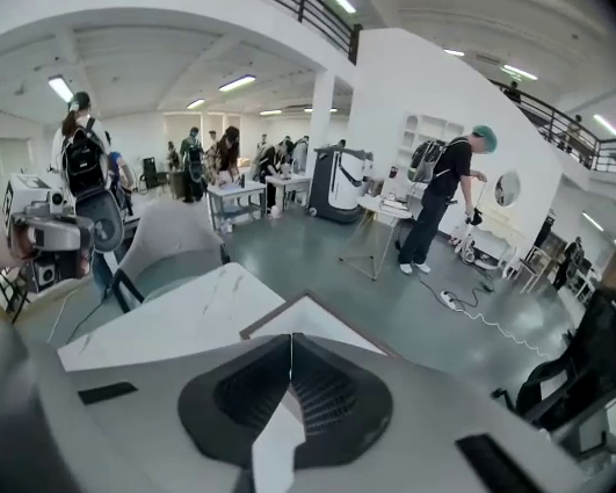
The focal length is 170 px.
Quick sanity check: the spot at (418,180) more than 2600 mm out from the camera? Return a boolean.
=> false
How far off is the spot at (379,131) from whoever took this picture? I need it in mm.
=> 2665 mm
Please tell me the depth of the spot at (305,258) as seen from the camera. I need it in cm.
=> 179 cm
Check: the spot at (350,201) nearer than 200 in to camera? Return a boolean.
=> true
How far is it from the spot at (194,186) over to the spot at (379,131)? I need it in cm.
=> 380 cm
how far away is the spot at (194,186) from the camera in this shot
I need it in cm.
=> 320 cm
